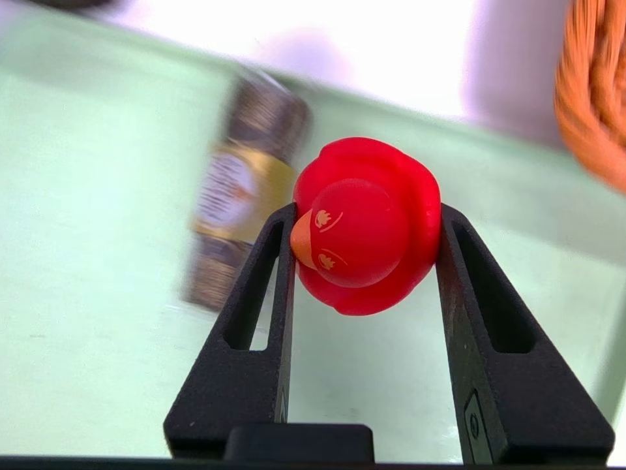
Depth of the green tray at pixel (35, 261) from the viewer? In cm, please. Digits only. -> 25.0
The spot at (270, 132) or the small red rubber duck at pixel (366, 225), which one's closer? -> small red rubber duck at pixel (366, 225)
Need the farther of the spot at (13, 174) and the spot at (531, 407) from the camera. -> spot at (13, 174)
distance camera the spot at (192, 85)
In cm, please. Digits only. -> 24.3
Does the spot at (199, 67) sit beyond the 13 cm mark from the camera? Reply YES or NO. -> YES.
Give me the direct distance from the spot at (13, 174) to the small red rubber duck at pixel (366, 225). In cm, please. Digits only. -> 25.6
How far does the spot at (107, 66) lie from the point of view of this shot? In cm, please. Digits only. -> 25.4
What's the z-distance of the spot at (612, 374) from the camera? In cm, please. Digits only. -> 18.9
